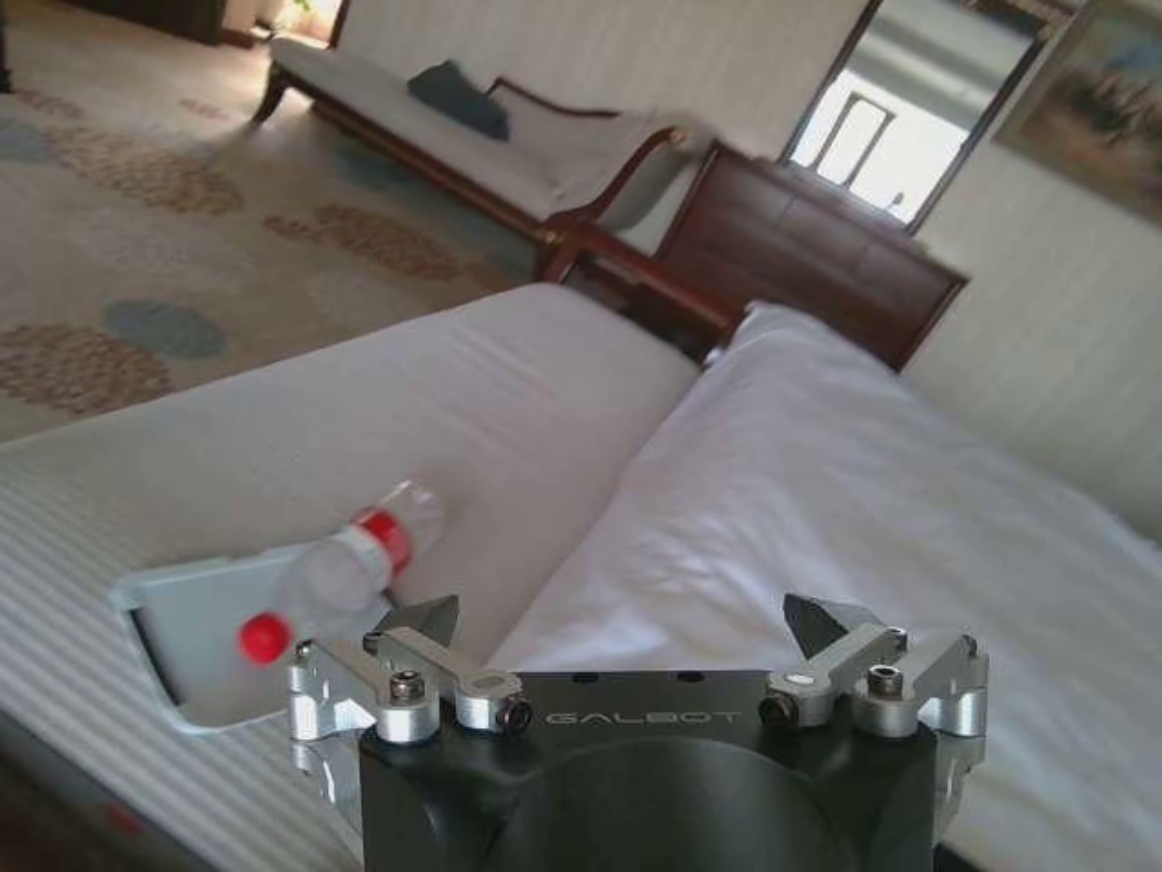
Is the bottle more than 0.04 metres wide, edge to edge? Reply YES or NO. YES
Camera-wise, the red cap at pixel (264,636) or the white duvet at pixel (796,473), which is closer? the red cap
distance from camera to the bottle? 0.538 metres
